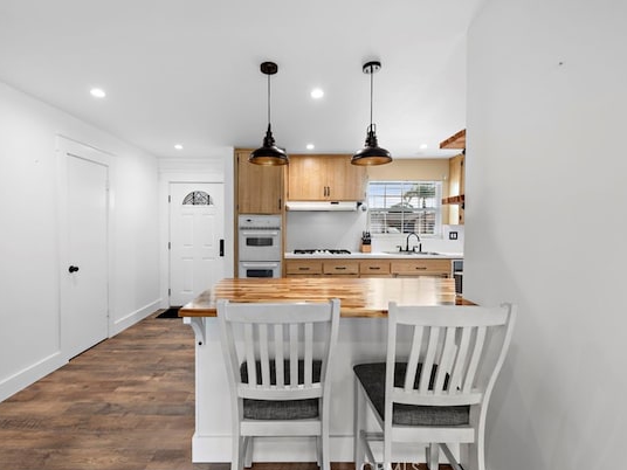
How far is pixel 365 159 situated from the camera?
7.40ft

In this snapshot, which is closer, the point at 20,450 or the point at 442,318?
the point at 442,318

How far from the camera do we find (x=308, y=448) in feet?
6.04

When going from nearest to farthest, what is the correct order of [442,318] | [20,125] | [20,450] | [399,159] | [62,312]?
[442,318] < [20,450] < [20,125] < [62,312] < [399,159]

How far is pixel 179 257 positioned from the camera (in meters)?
5.02

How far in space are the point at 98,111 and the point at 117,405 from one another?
8.79 feet

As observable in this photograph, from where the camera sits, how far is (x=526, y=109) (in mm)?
1391

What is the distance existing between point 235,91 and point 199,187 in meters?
2.73

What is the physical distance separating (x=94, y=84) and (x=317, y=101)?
1.85 m

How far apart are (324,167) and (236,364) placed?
3.68 meters

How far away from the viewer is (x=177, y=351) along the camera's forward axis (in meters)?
3.35

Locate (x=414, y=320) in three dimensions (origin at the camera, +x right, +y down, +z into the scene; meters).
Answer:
(0.37, 0.31, 1.18)

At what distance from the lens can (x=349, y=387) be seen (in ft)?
6.10

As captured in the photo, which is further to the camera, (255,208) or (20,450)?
(255,208)

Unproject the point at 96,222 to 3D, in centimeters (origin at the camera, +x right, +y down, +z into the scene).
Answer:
(-249, -14, 345)

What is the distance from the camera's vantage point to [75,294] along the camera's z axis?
313 cm

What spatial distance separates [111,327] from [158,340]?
0.63 m

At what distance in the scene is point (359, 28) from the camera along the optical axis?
179 centimetres

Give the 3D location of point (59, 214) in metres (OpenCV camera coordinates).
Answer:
(-2.46, -0.20, 2.88)

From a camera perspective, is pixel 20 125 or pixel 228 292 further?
pixel 20 125

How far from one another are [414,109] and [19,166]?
11.5ft

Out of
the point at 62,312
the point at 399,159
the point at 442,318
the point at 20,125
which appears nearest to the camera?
the point at 442,318

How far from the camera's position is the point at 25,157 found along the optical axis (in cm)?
253
